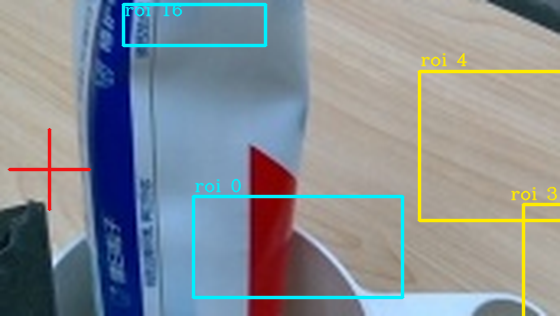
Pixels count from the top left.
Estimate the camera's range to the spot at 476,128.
Seen from the camera, the spot at 476,128 lies at a depth of 33.5 cm.
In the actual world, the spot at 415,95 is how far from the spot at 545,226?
The estimated distance from the spot at 545,226 to the spot at 415,95 is 8.8 cm.
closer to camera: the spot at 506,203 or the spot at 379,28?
Of the spot at 379,28 and the spot at 506,203, the one nearer the lens is the spot at 506,203.
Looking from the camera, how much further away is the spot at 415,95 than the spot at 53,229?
Seen from the camera, the spot at 415,95 lies further off than the spot at 53,229 by about 7.3 cm.
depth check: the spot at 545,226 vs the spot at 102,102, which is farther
Given the spot at 545,226 and the spot at 102,102, the farther one from the lens is the spot at 545,226.
